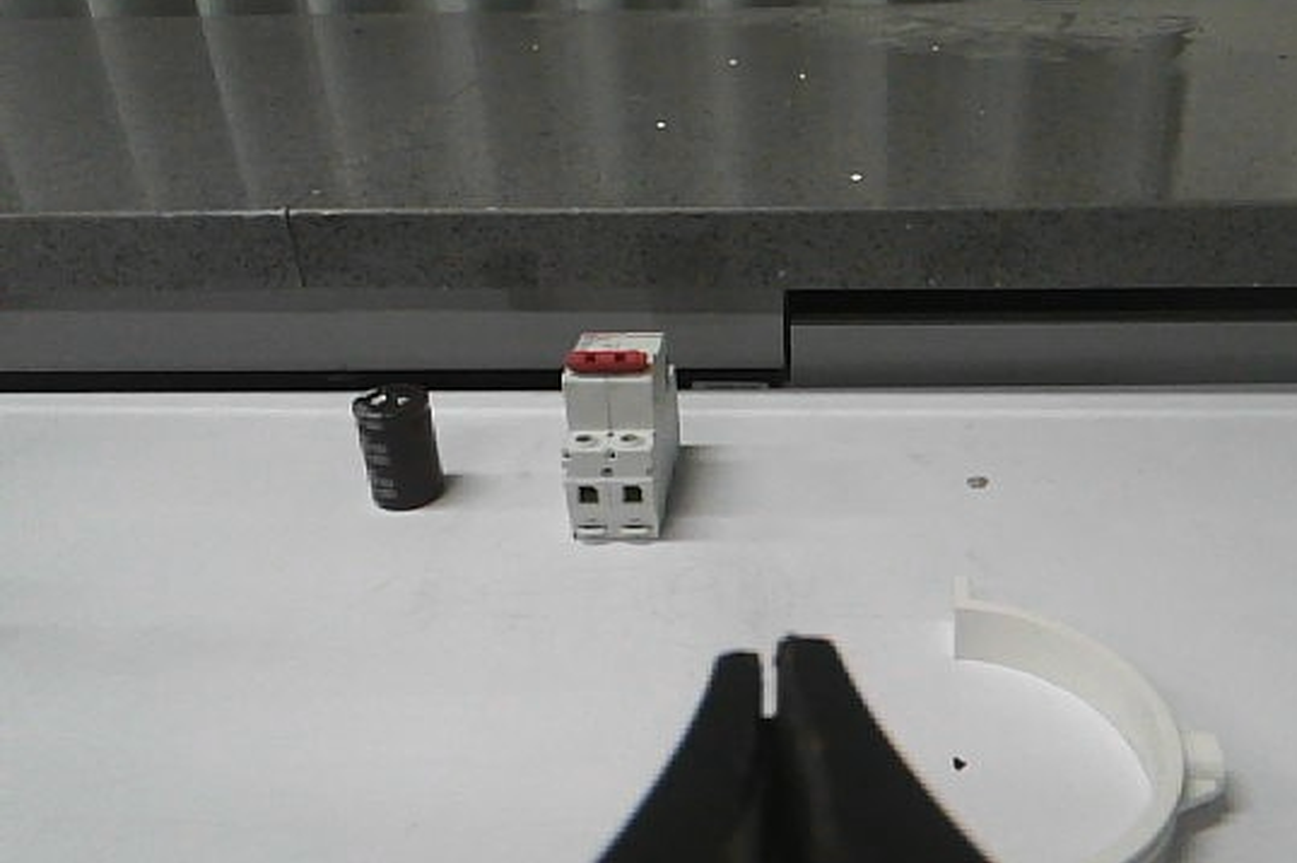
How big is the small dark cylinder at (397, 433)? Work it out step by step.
Real size: about 5.2 cm
Opposite edges: (386, 385), (414, 507)
Size in the image = sqrt((414 - 386)^2 + (507 - 385)^2) = 125 px
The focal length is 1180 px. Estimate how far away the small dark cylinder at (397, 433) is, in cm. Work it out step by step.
Depth = focal length * real size / size in the image = 1180 * 5.2 / 125 = 49.1 cm
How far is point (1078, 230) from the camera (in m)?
0.526
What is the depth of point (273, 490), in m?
0.520
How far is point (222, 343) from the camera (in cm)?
60.8
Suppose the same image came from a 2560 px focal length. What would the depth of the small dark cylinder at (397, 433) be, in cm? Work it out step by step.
Depth = focal length * real size / size in the image = 2560 * 5.2 / 125 = 106.5 cm
